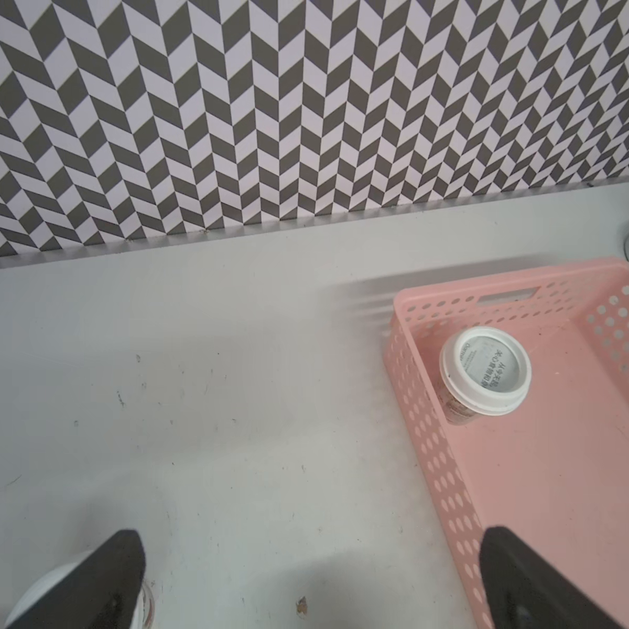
In the direction the fingers point, how far is the lid at x=482, y=359 ahead of the jaws? -> 7.6 inches
How far in front of the end effector tip, along its axis, is the pink basket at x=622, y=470? -> 7.0 inches
Please say if the lid at x=482, y=359 is on the left or right of the tool. -> Right
Give the lateral move that would center the gripper on the pink basket. -> Right: 12.2 inches
